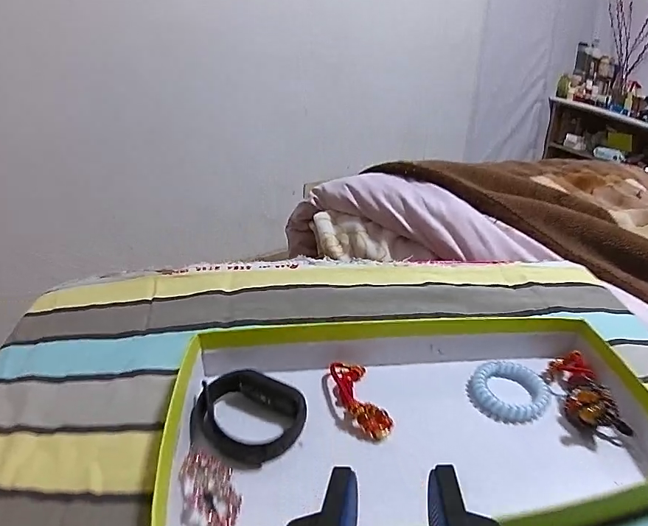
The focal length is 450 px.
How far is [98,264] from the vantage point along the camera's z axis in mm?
1152

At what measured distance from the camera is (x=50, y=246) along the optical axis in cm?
105.1

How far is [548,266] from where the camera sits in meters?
0.447

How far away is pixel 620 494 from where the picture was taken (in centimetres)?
15.7

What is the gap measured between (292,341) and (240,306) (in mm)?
94

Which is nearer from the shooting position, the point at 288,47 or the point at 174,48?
the point at 174,48

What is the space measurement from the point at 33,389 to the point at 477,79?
1899 mm

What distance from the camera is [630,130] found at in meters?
1.949

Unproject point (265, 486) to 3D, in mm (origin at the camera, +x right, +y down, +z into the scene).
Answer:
(-32, 109, 204)

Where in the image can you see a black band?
(248, 418)

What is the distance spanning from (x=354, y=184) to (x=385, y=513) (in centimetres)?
57.8

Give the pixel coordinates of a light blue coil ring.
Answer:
(506, 401)

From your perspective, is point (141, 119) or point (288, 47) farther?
point (288, 47)

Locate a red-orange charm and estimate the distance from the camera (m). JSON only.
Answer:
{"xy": [358, 409], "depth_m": 0.244}

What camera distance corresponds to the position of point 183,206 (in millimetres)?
1254

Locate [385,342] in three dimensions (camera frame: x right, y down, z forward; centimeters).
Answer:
(4.0, 5.2, 29.1)

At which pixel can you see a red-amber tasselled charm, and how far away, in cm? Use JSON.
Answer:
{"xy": [586, 401], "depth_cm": 23.2}

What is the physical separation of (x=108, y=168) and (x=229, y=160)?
13.91 inches

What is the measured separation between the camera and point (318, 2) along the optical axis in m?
1.232

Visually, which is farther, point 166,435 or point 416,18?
point 416,18

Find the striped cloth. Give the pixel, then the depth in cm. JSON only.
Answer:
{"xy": [27, 519], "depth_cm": 17.5}

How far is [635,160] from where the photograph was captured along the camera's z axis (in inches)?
76.80
